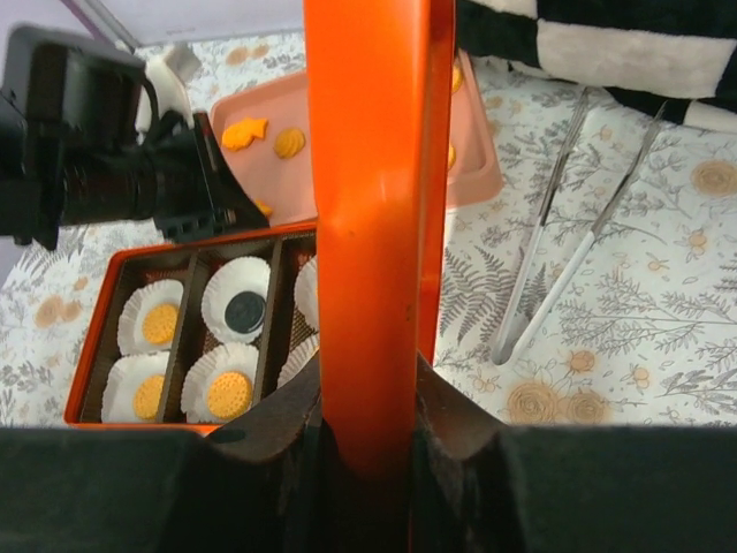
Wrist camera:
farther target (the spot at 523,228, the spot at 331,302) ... spot at 523,228
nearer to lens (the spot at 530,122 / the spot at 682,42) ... spot at 682,42
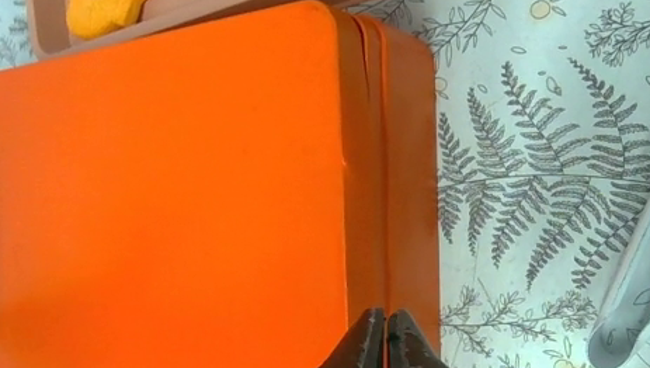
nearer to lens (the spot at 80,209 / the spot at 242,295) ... spot at 242,295
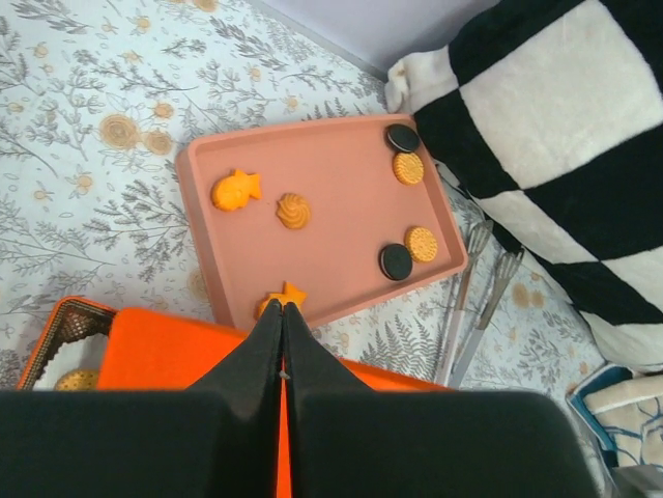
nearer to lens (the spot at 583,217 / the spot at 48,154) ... spot at 48,154
